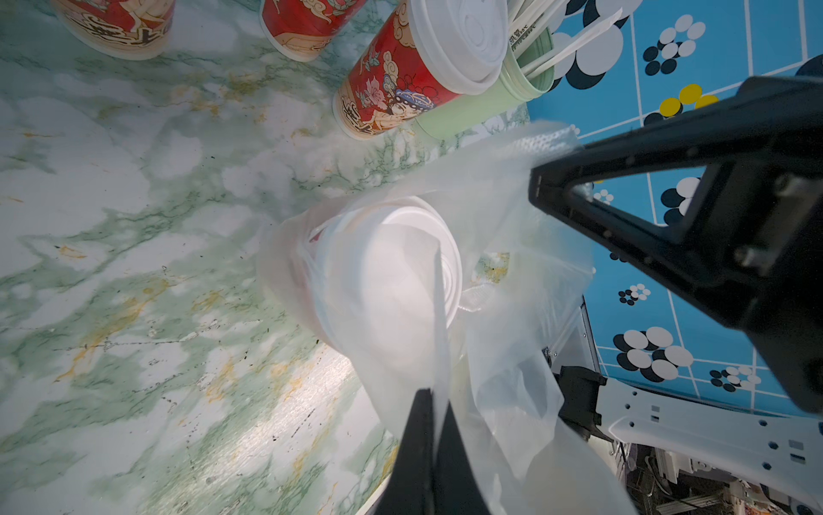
Question: The straw cup at (481, 106) — how far ahead of the fingertips along the approach axis?
A. 45.9 centimeters
B. 31.9 centimeters
Answer: B. 31.9 centimeters

Question: What vertical jog, in the end effector's frame, puts the fingertips in line with the straw cup at (481, 106)?
A. down: 6.7 centimeters
B. up: 6.7 centimeters
Answer: B. up: 6.7 centimeters

Question: Compute the lateral displacement of the straw cup at (481, 106) from the center of the fingertips.
A. right: 6.9 centimeters
B. left: 6.9 centimeters
Answer: A. right: 6.9 centimeters

